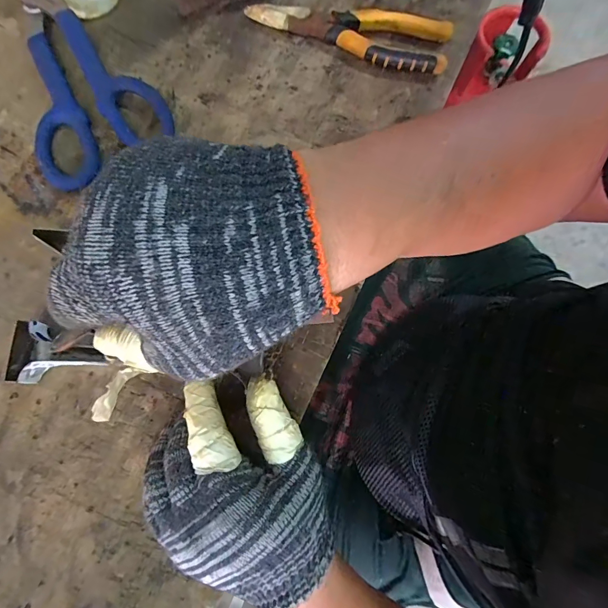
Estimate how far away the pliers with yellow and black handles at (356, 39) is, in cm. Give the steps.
Edge pixels: (247, 6), (446, 41)
True size ≈ 18.9 cm
Size in pixels = √((446 - 247)² + (41 - 6)²) = 202 px
Focal length ≈ 370 px
Distance from the camera = focal length × true size / size in pixels = 370 × 18.9 / 202 = 34.6 cm
